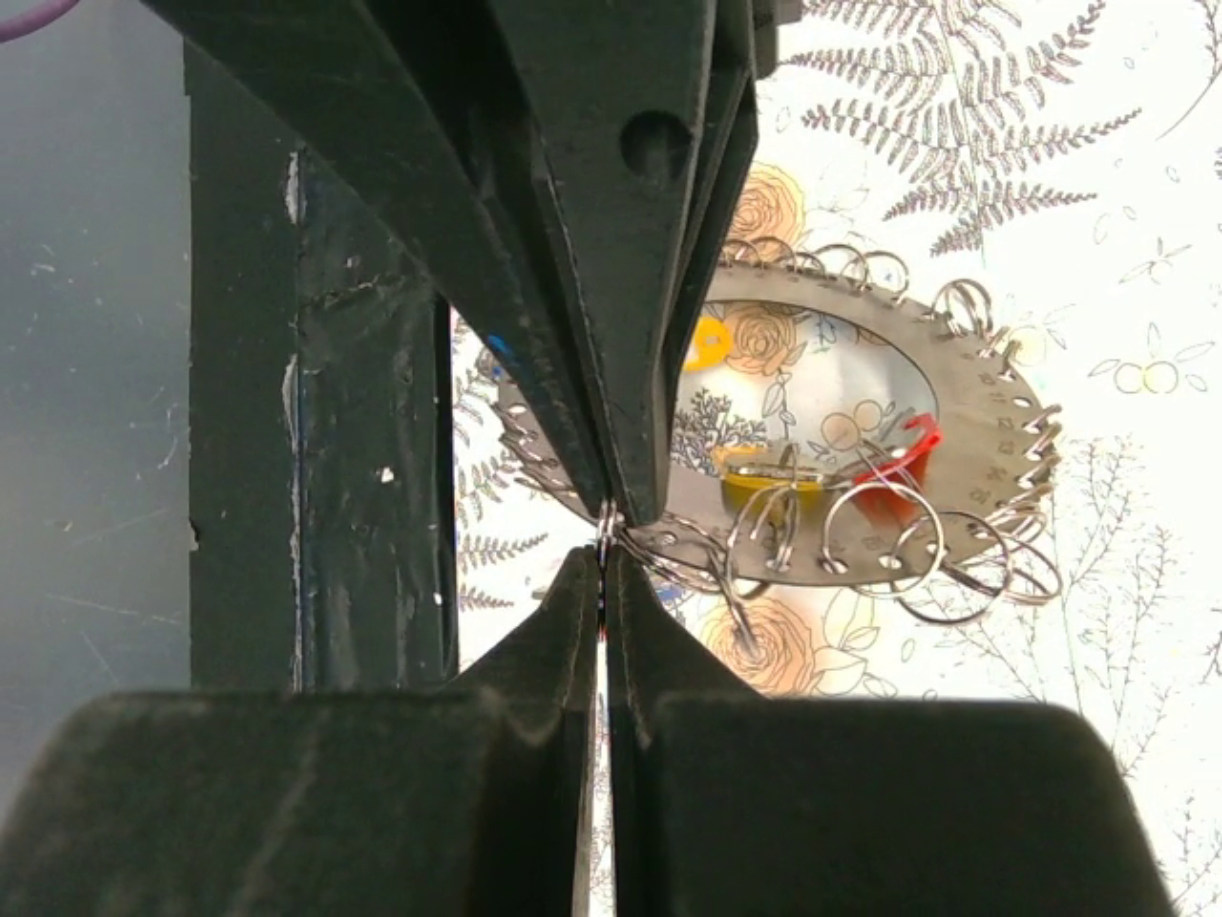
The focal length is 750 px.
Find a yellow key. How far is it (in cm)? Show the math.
Location: (711, 344)
Endpoints: (700, 370), (720, 322)
Span in pixels = √((720 − 700)² + (370 − 322)²) = 52 px
Physical span ≈ 1.8 cm
Depth = focal length × physical span ÷ span in pixels = 750 × 1.8 ÷ 52 = 26.0 cm
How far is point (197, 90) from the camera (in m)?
0.33
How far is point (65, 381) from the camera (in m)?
0.34
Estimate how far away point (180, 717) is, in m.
0.03
